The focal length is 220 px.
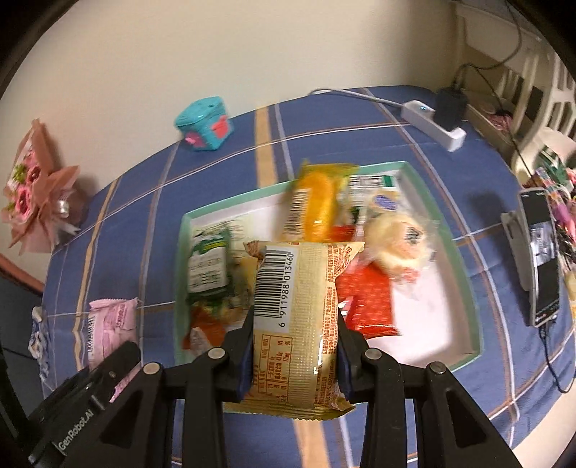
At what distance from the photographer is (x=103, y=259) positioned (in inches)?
12.46

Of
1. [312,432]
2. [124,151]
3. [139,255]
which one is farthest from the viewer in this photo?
[124,151]

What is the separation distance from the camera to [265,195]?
0.847 ft

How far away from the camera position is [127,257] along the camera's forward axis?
0.982 ft

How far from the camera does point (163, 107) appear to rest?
0.339m

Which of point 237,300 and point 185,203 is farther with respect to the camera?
point 185,203

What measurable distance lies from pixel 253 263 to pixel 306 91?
15.81 inches

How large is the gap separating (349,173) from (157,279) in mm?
276

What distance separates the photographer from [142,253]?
0.294m

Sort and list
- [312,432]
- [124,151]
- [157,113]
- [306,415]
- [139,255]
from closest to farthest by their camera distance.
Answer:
[306,415] < [312,432] < [139,255] < [157,113] < [124,151]

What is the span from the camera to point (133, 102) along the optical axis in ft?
0.984

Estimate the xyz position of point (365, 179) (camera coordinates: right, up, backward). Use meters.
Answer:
(0.082, 0.083, -0.229)

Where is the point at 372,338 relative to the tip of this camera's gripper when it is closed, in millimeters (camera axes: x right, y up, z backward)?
(73, -43, -56)

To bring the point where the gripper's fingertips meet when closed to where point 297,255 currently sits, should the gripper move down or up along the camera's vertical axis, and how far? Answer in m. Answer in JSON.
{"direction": "up", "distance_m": 0.035}

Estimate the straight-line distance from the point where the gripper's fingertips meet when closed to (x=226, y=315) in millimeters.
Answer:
100

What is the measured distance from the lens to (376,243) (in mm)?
178

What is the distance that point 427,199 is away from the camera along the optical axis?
0.207 meters

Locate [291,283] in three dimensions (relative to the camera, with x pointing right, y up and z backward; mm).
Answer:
(0, -13, -92)

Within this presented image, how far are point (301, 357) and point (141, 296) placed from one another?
11.23 inches

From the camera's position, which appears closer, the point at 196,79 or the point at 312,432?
the point at 312,432

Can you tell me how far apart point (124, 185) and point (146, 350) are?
40.7 centimetres

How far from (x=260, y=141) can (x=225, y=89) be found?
17.0cm

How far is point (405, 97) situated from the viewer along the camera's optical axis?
1.108ft

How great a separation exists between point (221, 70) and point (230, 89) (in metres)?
0.051

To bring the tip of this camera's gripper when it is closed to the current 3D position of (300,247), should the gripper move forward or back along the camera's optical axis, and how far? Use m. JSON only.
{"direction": "back", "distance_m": 0.030}

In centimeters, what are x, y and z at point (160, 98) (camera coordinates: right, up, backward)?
(-27.9, 32.7, -31.9)

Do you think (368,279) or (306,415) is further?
(368,279)
